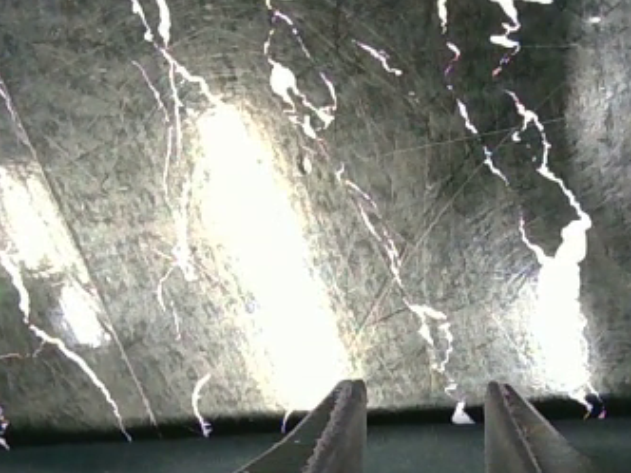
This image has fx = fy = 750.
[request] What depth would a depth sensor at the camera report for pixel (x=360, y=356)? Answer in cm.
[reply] 20.7
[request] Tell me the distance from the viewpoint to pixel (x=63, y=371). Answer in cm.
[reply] 22.7
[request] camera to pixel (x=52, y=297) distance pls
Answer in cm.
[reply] 21.8
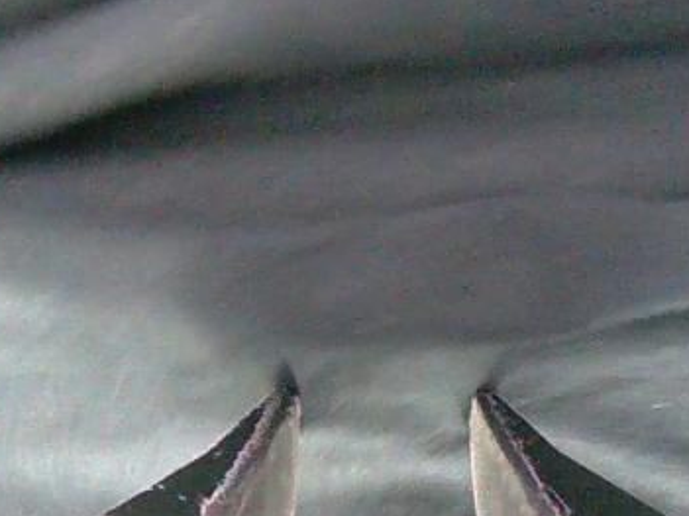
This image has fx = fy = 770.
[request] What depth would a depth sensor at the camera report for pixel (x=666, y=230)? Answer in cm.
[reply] 11.7
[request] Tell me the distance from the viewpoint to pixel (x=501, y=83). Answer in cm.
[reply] 11.4
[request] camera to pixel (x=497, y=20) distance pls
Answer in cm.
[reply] 10.8
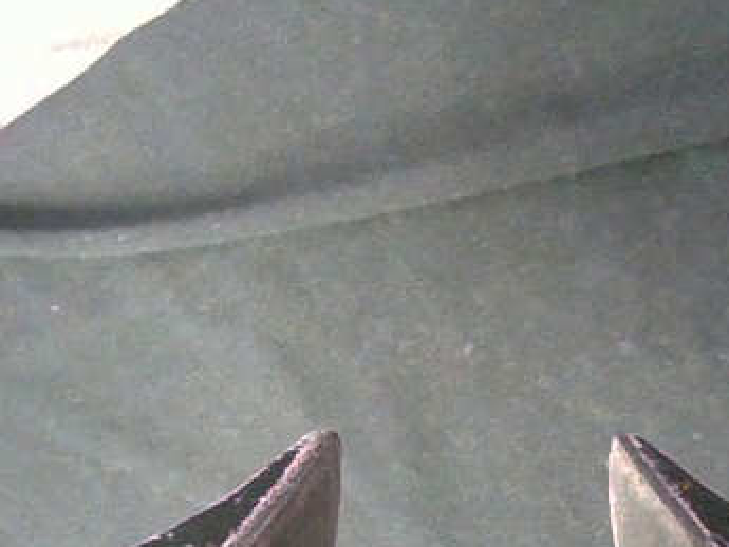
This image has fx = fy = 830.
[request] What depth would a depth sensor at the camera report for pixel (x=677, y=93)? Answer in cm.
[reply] 14.0
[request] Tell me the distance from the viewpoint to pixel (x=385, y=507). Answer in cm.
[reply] 22.7
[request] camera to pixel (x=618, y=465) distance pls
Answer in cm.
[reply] 13.4
